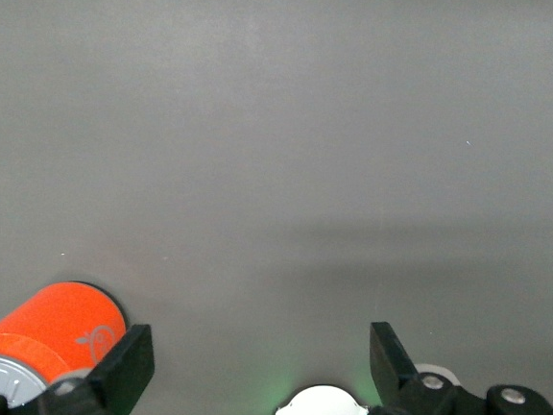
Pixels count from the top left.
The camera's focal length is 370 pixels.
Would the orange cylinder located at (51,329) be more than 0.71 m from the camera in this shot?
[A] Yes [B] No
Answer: [B]
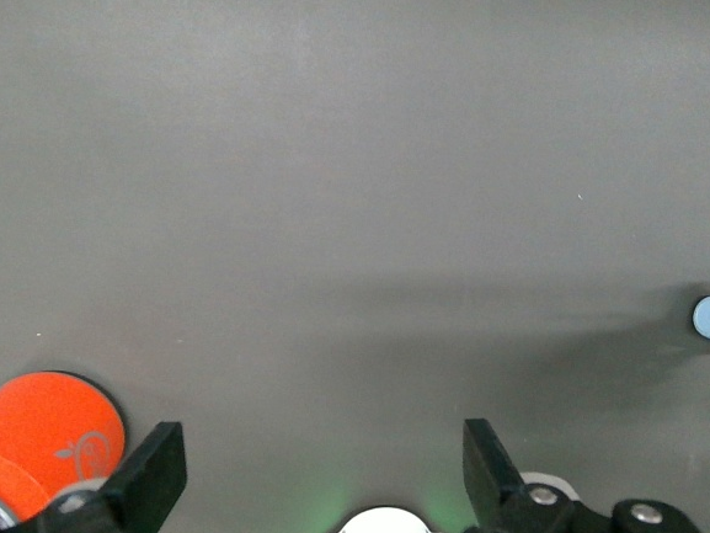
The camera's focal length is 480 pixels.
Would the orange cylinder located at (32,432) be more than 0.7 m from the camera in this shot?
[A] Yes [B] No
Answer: [B]
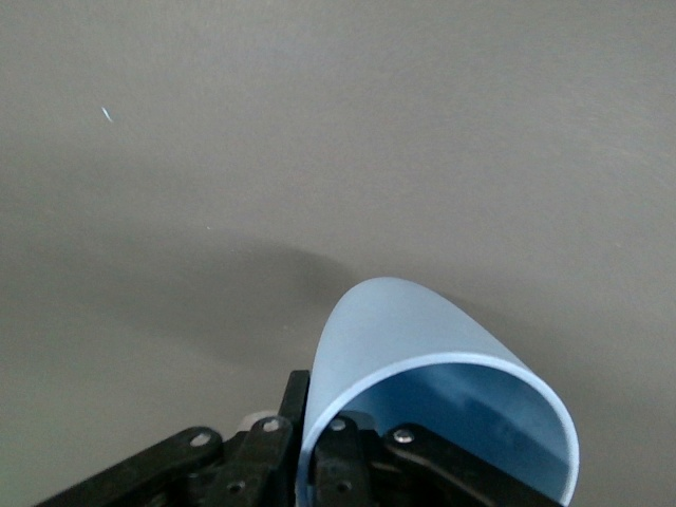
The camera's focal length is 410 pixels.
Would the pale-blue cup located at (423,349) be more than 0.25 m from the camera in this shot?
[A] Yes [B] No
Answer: [B]
